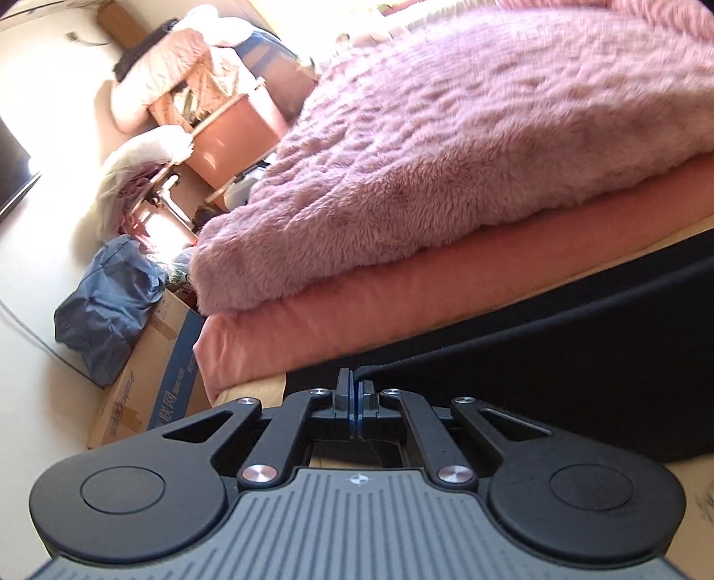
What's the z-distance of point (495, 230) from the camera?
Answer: Roughly 32.9 cm.
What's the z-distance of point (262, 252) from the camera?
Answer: Roughly 38.0 cm.
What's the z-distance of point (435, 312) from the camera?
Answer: Roughly 34.4 cm.
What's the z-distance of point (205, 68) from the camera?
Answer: Roughly 116.7 cm.
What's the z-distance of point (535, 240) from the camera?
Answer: Roughly 30.9 cm.
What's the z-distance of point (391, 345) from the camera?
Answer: Roughly 35.4 cm.
